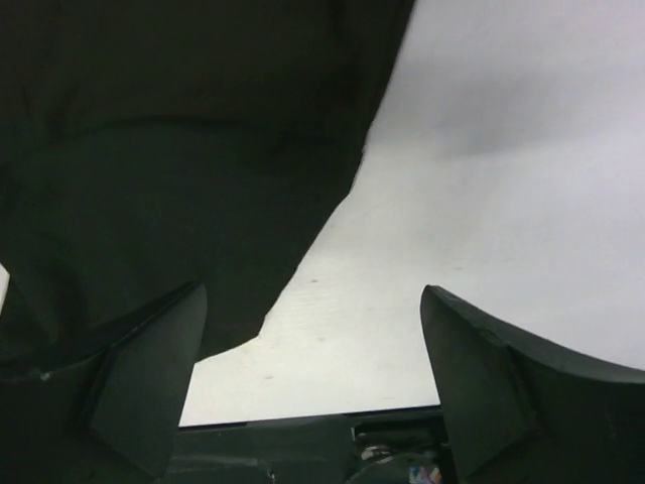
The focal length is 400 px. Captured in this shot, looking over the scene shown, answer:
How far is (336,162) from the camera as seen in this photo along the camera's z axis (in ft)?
0.622

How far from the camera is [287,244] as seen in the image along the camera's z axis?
217 mm

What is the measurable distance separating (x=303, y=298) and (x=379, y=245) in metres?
0.059

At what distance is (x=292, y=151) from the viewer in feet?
0.611

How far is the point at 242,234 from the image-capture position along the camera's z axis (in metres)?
0.213

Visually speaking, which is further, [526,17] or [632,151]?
[632,151]

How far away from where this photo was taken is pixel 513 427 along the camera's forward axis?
0.080 metres

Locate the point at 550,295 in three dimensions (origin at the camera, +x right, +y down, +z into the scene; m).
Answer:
(0.147, 0.035, 0.251)

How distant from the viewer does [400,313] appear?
0.840 ft

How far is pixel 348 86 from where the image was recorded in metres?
0.169

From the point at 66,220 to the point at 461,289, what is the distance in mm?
227

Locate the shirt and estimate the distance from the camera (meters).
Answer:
(181, 151), 0.185 meters

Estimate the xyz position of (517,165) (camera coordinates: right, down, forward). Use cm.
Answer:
(9.8, -3.7, 19.6)

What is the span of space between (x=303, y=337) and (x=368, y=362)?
2.13 inches

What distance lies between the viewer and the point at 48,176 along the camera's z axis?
191 mm

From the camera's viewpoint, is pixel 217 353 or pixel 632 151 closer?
pixel 632 151

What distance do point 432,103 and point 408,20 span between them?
0.037 metres

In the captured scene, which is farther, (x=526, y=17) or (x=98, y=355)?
(x=526, y=17)
